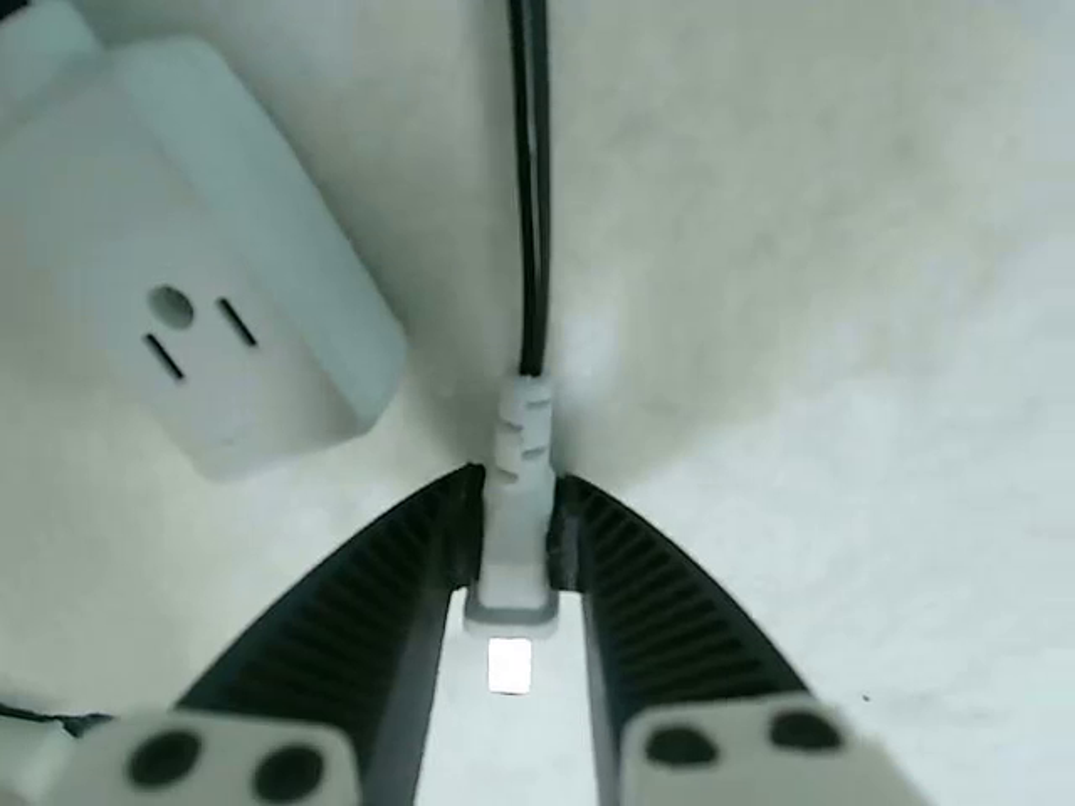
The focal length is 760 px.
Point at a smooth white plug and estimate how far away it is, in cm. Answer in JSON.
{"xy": [513, 603], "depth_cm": 12.3}
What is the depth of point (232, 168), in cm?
9.0
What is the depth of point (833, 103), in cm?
9.2
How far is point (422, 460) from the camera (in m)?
0.13
